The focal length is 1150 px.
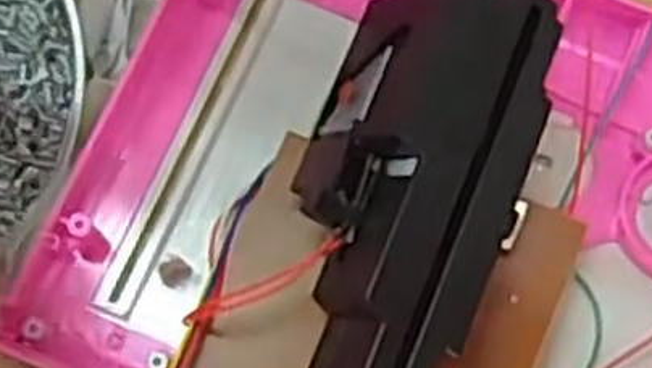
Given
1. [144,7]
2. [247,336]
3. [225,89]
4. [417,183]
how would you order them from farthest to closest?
[144,7] → [225,89] → [247,336] → [417,183]

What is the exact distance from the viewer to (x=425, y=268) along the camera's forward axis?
0.743ft

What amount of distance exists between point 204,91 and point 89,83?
31 mm

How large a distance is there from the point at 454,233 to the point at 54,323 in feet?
0.311

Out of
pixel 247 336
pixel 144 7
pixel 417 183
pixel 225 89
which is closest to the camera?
pixel 417 183

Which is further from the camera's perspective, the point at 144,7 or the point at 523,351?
the point at 144,7

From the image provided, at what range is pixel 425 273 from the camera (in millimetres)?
226

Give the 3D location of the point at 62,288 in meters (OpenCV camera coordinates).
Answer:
(-0.061, 0.024, 0.265)

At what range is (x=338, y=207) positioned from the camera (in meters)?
0.239

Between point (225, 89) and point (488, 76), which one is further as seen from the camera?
point (225, 89)

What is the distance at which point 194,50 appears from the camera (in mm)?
284

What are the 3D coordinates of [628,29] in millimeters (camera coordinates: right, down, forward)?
(73, -37, 276)

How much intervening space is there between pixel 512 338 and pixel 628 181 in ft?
0.162

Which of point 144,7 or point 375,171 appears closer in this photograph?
point 375,171

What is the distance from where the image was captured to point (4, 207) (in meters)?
0.295

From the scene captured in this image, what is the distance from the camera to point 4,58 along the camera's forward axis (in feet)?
0.970

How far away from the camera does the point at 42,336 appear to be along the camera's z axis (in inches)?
10.13

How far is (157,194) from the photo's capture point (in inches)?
10.97

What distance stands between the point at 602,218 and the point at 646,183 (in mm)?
13

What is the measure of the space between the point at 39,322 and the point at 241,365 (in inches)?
1.83

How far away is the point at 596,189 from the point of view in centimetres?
27.7

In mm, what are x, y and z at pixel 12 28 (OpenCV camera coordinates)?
(-81, -40, 297)
